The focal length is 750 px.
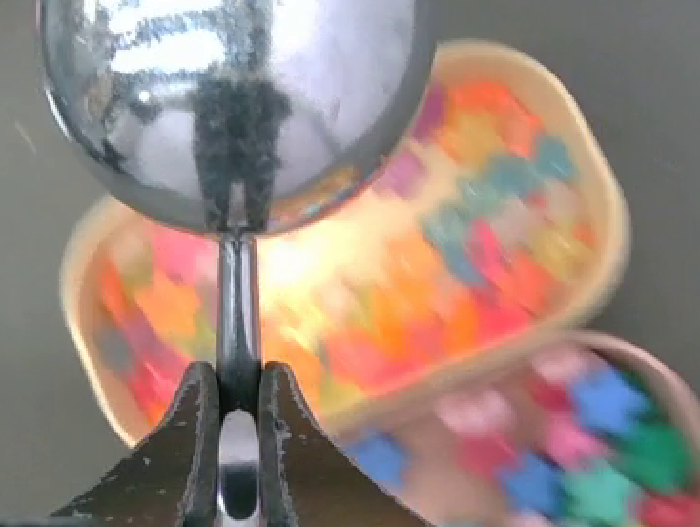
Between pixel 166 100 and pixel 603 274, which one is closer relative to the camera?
pixel 166 100

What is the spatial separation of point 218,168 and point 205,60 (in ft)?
0.05

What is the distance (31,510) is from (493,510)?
7.28 inches

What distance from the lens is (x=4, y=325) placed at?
0.30 m

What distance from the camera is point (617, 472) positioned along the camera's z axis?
0.863 feet

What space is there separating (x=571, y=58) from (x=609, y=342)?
116mm

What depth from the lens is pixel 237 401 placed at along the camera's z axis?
0.408 feet

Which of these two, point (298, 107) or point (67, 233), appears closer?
point (298, 107)

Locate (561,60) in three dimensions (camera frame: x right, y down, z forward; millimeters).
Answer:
(82, -80, 306)

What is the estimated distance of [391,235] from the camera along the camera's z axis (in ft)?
0.96

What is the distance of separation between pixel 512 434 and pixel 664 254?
0.300 feet

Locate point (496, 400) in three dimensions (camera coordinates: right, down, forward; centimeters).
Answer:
(5.3, 5.0, 27.8)

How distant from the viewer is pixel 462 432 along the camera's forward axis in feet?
0.93

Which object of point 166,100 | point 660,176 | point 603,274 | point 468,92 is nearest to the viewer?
point 166,100

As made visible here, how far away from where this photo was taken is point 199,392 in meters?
0.12

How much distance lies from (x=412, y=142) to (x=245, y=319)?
0.596ft

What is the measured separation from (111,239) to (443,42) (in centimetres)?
15.3

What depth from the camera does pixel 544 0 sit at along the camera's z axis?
0.31 metres

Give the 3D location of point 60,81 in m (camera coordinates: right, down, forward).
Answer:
(-0.042, -0.027, 0.105)

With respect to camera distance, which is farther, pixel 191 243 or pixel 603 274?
pixel 191 243

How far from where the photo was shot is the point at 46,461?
0.968 feet

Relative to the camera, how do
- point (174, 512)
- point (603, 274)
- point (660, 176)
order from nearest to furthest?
1. point (174, 512)
2. point (603, 274)
3. point (660, 176)

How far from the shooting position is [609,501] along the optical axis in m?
0.26
